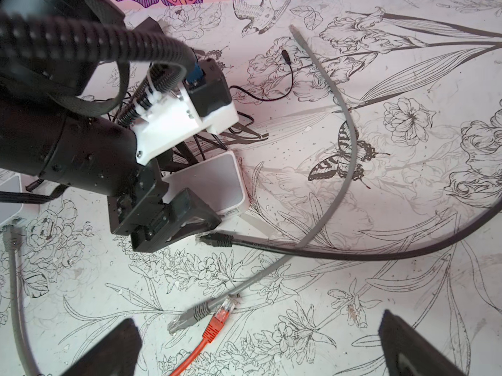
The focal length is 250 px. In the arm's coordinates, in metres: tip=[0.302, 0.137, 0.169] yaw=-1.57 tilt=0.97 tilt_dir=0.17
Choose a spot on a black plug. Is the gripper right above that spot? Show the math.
Black plug: at (215, 239)
Spot straight below the gripper: (296, 329)
Gap right in the image: about -0.080 m
Gap up in the image: about 0.082 m
Image right, in the arm's axes = (cos(yaw), sin(yaw)) = (cos(-1.57), sin(-1.57)) = (0.001, -1.000)
Image up, in the arm's axes = (-sin(yaw), cos(yaw)) = (1.000, 0.001)
Move = gap right * image right + gap up * image up = -0.080 * (0.001, -1.000) + 0.082 * (1.000, 0.001) = (0.082, 0.080) m
New position = tip + move = (0.302, 0.137) + (0.082, 0.080) = (0.384, 0.217) m
Distance to move = sqrt(0.082^2 + 0.080^2) = 0.115 m
Lined up (within 0.02 m)? 0.115 >= 0.02, so no
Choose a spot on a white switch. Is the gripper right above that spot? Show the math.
White switch: at (214, 183)
Spot straight below the gripper: (296, 329)
Gap right in the image: about -0.082 m
Gap up in the image: about 0.141 m
Image right, in the arm's axes = (cos(yaw), sin(yaw)) = (cos(-1.57), sin(-1.57)) = (0.001, -1.000)
Image up, in the arm's axes = (-sin(yaw), cos(yaw)) = (1.000, 0.001)
Move = gap right * image right + gap up * image up = -0.082 * (0.001, -1.000) + 0.141 * (1.000, 0.001) = (0.141, 0.082) m
New position = tip + move = (0.302, 0.137) + (0.141, 0.082) = (0.443, 0.219) m
Distance to move = sqrt(0.141^2 + 0.082^2) = 0.163 m
Lined up (within 0.02 m)? 0.163 >= 0.02, so no
